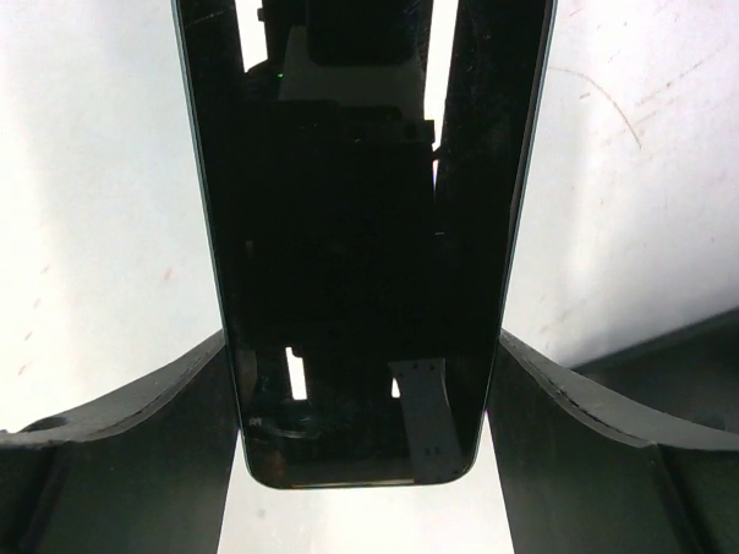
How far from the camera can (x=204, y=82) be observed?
95mm

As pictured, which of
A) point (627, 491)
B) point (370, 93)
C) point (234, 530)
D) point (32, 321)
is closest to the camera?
point (627, 491)

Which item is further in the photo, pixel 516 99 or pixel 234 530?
pixel 234 530

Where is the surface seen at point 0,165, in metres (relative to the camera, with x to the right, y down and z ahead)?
(-0.137, -0.041, 0.175)

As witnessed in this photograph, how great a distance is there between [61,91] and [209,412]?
0.136 m

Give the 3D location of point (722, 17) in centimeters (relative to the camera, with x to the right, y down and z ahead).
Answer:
(12.4, -9.1, 16.8)

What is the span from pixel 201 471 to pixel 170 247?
10.5 centimetres

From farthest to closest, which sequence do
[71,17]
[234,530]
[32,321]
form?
[234,530]
[32,321]
[71,17]

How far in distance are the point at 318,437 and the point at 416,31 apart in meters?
0.106

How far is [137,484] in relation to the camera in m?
0.077

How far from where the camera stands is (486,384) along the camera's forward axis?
0.434 ft

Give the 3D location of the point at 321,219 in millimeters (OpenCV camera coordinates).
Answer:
(-11, -13, 110)

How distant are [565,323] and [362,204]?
0.125 meters

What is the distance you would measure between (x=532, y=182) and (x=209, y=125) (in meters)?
0.125

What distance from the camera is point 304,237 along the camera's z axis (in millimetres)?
111

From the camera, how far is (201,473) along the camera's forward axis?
0.343 feet

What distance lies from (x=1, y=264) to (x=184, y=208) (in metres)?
0.077

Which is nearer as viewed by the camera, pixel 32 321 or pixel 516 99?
pixel 516 99

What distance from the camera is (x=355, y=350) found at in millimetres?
124

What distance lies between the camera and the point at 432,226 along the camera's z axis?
0.366 feet

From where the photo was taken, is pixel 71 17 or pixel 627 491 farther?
pixel 71 17

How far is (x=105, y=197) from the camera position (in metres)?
0.179

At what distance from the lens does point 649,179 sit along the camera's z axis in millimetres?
181
